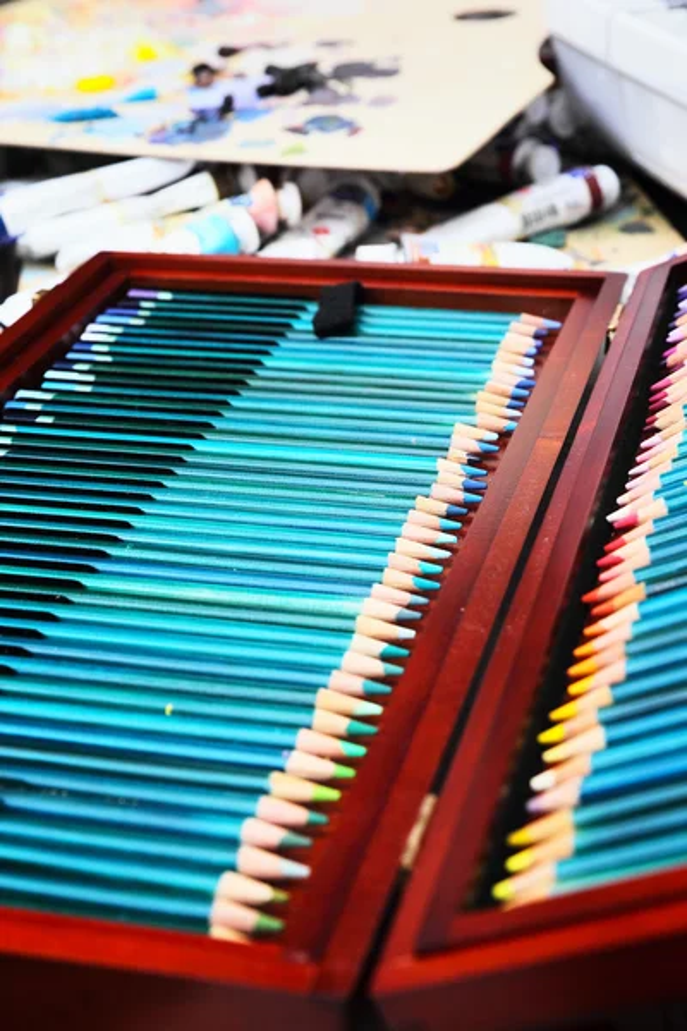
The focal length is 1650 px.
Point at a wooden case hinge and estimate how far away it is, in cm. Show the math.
Location: (418, 832)
Opposite edges: (404, 868), (431, 794)
Size in pixels = sqrt((431 - 404)^2 + (868 - 794)^2) = 79 px
Physical size: about 2.0 cm
Depth = focal length * physical size / size in pixels = 1650 * 2.0 / 79 = 41.8 cm
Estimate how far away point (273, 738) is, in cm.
44.5
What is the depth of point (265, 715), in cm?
45.0
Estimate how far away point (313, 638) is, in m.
0.467
